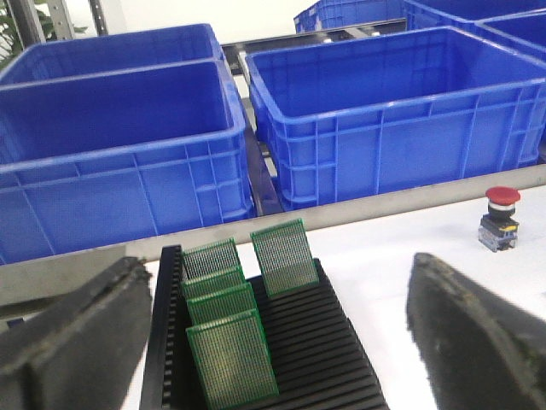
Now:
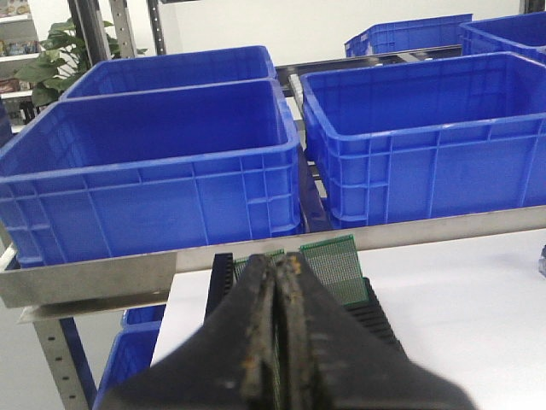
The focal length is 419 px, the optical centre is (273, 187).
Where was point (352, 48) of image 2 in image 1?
[302, 22]
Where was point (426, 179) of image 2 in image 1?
[373, 157]
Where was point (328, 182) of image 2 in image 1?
[278, 164]
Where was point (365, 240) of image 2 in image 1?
[316, 220]
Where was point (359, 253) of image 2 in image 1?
[310, 234]
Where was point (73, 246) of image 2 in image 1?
[12, 246]
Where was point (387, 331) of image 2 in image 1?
[337, 311]
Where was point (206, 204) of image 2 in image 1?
[153, 194]
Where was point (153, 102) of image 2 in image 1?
[92, 87]
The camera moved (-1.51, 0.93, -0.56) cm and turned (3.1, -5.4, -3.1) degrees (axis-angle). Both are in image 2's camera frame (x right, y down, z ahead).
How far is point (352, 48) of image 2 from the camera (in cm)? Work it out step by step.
Match in image 1: (302, 22)
Lens distortion: small
Corrected for the turn = (302, 22) rotated by (-3.1, 5.4, 3.1) degrees = (349, 49)
Parallax in x = 349 - 352 = -3 px, too small to triangulate
Estimated depth ≈ 235.9 cm
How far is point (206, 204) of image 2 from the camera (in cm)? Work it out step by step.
Match in image 1: (153, 194)
Lens distortion: small
Corrected for the turn = (153, 194) rotated by (-3.1, 5.4, 3.1) degrees = (194, 211)
Parallax in x = 194 - 206 = -12 px
Pixels from centre = 194 - 273 = -79 px
Depth = (focal length × move right - pixels from centre × move ahead) / parallax = (419 × (-1.51) - (-79) × (-0.56)) / (-12) = (-632.69 - 44.24) / (-12) = -676.93 / (-12) = 56.4 cm
